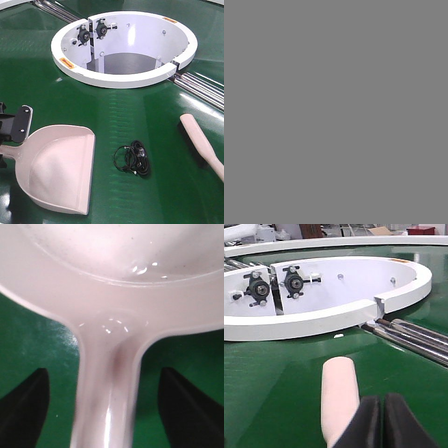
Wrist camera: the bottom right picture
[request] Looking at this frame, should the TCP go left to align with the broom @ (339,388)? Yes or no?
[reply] Yes.
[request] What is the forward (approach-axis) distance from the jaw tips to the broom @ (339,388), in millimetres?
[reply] Around 205 mm.
